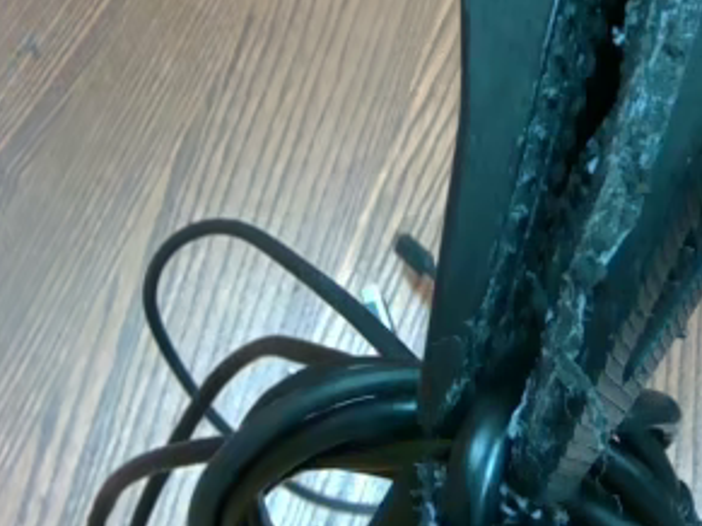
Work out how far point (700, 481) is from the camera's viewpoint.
~38.3 centimetres
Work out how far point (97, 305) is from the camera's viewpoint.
~45.7 centimetres
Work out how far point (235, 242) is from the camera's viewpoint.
~46.0 centimetres
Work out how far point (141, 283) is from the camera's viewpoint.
~45.9 centimetres
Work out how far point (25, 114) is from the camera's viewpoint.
~50.7 centimetres
